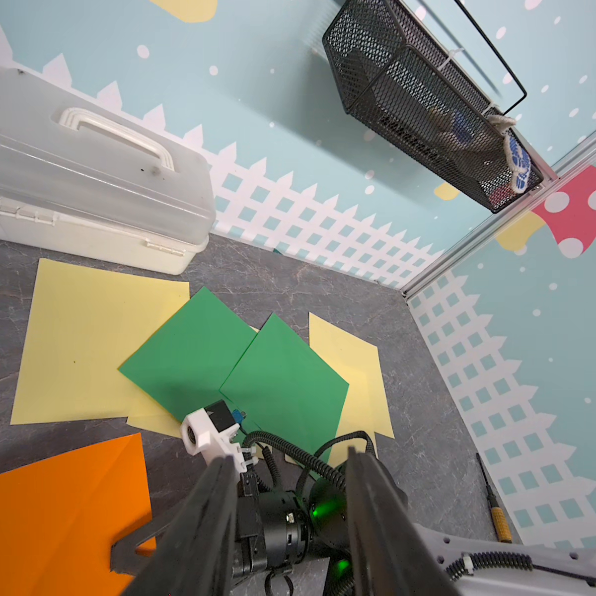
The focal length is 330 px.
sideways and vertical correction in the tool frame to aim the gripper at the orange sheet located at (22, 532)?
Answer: 0.191 m left and 0.166 m down.
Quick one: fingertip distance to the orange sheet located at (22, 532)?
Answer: ~0.264 m.
